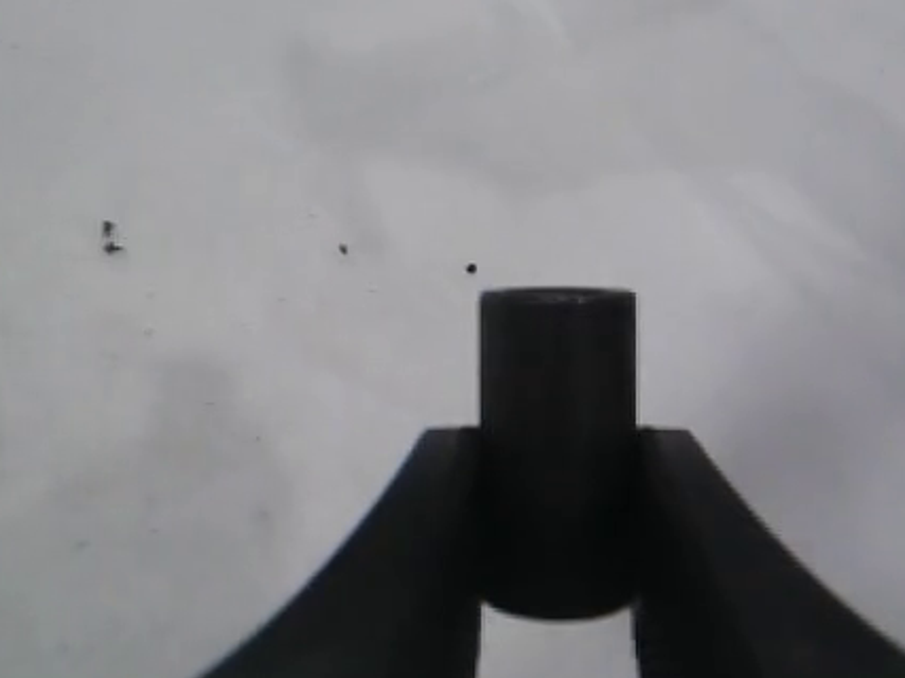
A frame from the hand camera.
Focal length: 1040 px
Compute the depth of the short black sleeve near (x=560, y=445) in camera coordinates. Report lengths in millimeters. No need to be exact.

About 106 mm

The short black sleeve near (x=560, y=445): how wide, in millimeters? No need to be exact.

About 17 mm

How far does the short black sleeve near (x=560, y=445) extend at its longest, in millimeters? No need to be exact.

About 33 mm

